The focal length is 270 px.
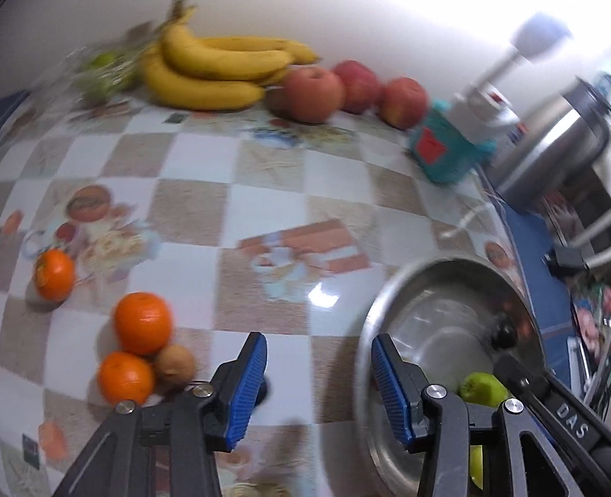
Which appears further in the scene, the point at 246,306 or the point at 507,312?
the point at 507,312

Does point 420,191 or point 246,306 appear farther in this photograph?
point 420,191

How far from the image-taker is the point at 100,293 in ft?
0.503

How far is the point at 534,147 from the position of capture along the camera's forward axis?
0.951 ft

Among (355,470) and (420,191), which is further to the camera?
(420,191)

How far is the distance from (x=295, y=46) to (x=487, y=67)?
0.335m

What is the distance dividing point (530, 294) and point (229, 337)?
1.205 feet

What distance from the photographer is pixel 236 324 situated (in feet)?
0.564

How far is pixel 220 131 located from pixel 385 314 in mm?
231

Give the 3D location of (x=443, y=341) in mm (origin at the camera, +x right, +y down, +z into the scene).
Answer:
(119, 79, 204)

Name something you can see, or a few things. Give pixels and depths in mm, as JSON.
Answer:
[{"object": "small brown rough-skinned fruit", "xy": [174, 363], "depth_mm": 130}, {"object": "chequered tablecloth", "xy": [188, 216], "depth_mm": 200}]

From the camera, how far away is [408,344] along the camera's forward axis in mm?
195

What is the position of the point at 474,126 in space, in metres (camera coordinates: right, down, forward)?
(0.167, -0.127, 0.217)

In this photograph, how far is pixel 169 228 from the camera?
0.628 feet

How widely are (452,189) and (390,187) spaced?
4.38 inches

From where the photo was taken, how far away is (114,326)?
0.124 meters

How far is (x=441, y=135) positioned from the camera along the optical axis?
26.9 cm

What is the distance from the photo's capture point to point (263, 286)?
0.621ft
